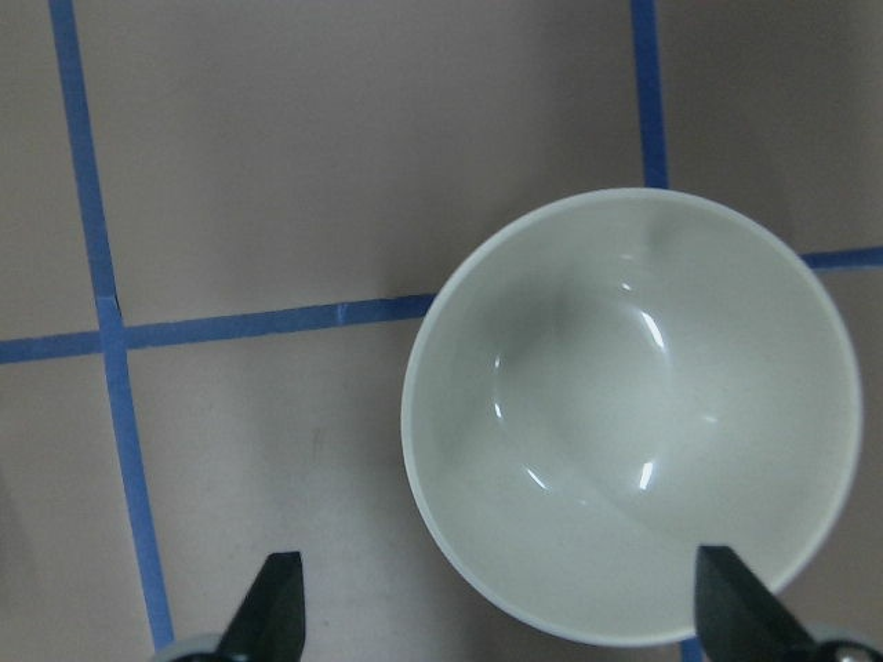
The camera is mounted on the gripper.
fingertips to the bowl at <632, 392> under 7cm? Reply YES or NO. NO.
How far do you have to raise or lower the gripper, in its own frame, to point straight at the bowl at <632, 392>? Up: 2.4cm.
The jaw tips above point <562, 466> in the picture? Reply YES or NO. NO.
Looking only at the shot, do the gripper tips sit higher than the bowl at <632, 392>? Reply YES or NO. NO.
